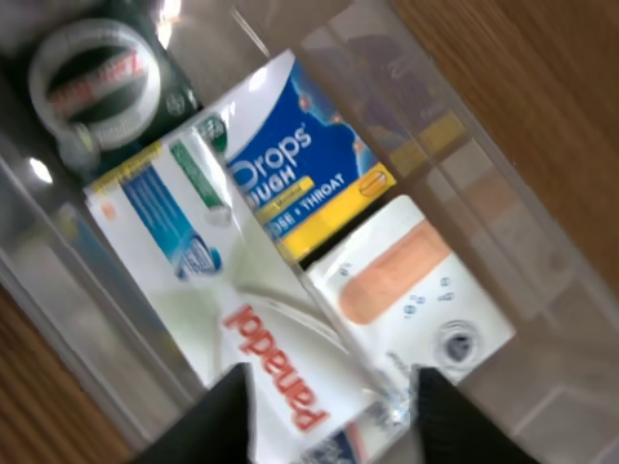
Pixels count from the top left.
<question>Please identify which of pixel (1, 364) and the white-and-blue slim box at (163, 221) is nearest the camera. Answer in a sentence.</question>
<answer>When pixel (1, 364) and the white-and-blue slim box at (163, 221) are compared by distance to the camera, the closer is the white-and-blue slim box at (163, 221).</answer>
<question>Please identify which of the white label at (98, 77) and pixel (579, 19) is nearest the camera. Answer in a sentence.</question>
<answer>When the white label at (98, 77) and pixel (579, 19) are compared by distance to the camera, the closer is the white label at (98, 77).</answer>
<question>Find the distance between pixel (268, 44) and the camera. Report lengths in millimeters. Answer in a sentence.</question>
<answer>In this image, the depth of pixel (268, 44) is roughly 229 millimeters.</answer>
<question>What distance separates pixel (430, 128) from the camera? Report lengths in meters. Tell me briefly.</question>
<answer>The distance from the camera to pixel (430, 128) is 0.229 meters.</answer>
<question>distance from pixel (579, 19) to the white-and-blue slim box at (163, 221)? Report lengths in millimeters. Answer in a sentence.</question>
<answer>Between pixel (579, 19) and the white-and-blue slim box at (163, 221), the distance is 265 millimeters.</answer>
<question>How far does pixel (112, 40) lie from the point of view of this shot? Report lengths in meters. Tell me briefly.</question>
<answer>In camera coordinates, pixel (112, 40) has a depth of 0.195 meters.</answer>
